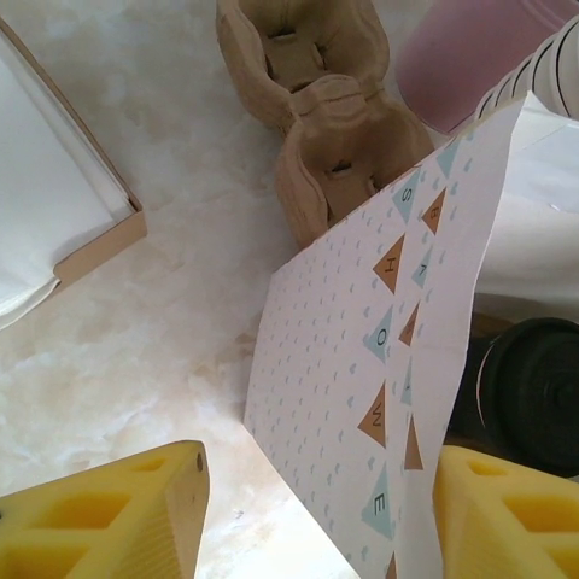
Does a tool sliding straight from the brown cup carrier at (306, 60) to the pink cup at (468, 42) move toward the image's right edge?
yes
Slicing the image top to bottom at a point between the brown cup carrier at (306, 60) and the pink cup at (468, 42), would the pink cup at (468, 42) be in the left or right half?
right
